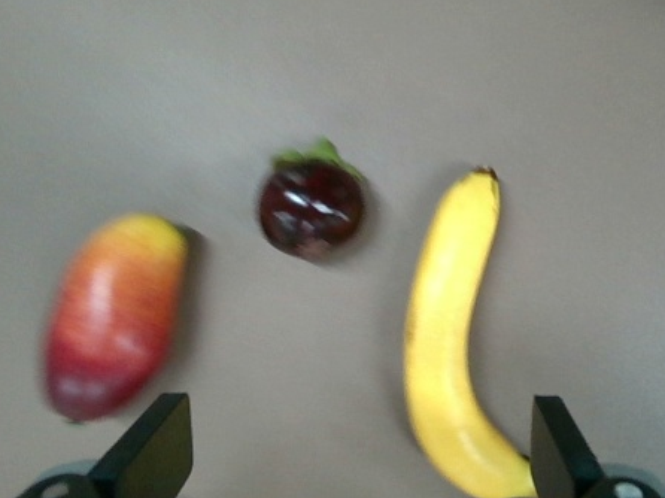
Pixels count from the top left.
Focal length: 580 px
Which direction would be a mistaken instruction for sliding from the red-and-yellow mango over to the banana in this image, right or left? left
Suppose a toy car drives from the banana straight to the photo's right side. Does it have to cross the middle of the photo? no
